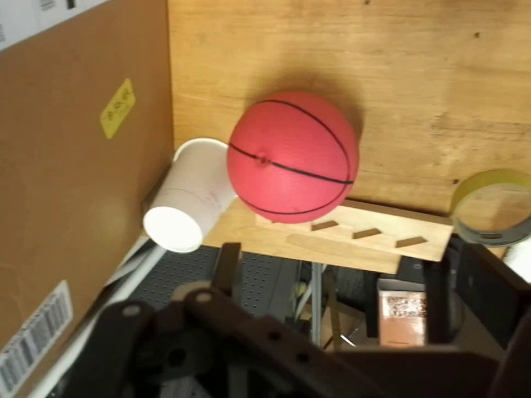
Prompt: The length of the white cup @ (189, 194) is what? Answer in a sentence.
Response: My estimate is 0.131 m.

Prompt: For a 0.03 m opening, is the white cup @ (189, 194) narrow enough?
Response: No

Prompt: From this vantage point, how far off is the slotted wooden board @ (383, 229)? Tell me briefly.
Response: Roughly 0.446 m.

